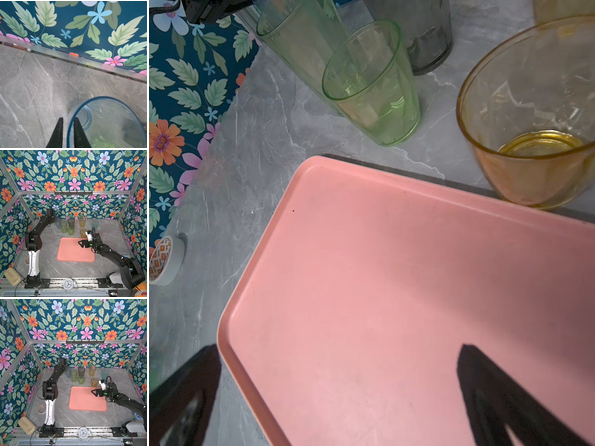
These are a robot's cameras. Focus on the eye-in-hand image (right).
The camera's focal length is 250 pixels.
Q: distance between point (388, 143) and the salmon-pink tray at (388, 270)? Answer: Around 13.5 cm, point to point.
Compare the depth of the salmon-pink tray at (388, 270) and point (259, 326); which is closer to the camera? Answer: The nearer one is the salmon-pink tray at (388, 270).
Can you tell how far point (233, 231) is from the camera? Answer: About 39.4 cm from the camera.
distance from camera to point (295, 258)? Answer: Somewhere near 30.3 cm.
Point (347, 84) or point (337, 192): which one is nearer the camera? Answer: The nearer one is point (347, 84).
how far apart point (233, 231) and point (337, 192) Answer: The distance is about 21.5 cm.
